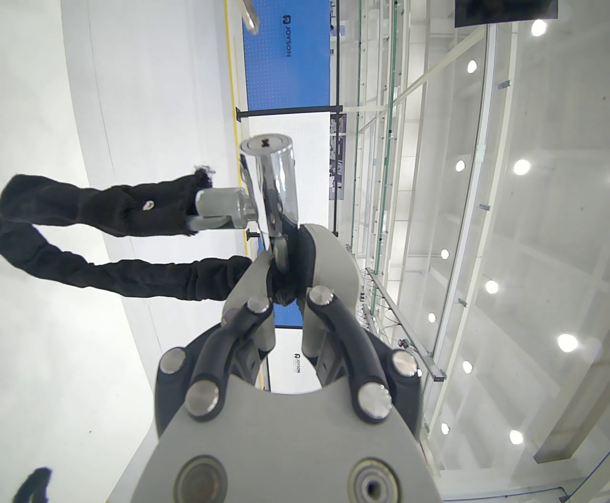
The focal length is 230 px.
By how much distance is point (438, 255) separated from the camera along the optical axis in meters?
4.374

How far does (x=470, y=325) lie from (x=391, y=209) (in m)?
2.573

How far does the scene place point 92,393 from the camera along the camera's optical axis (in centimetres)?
31.5

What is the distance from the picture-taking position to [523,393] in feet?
11.452

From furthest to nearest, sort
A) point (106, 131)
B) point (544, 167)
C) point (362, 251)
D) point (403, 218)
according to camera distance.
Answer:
point (362, 251) → point (403, 218) → point (544, 167) → point (106, 131)

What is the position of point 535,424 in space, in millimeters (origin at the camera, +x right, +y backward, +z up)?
(3645, -3254, -2840)

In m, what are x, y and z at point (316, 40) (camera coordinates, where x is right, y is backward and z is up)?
(0.114, -2.114, 1.943)

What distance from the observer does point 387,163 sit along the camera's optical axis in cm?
460.0

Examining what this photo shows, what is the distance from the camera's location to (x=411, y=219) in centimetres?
471.1

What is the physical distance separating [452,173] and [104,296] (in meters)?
4.540

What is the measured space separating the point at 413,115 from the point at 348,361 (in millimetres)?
5105

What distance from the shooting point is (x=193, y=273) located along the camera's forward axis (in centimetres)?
16.2

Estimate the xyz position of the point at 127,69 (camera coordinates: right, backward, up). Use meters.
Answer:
(-0.848, -1.021, 0.834)

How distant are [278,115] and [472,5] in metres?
2.017

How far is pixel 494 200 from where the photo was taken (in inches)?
124.00

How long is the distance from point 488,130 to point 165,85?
145.13 inches

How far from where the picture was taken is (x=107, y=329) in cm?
35.0

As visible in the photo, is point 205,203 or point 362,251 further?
point 362,251

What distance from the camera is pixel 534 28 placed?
240.1cm

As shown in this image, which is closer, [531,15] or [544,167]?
[531,15]

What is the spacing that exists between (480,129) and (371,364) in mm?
3837

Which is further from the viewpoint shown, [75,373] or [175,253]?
[175,253]

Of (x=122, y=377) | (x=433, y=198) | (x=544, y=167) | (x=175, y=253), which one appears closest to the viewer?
(x=122, y=377)
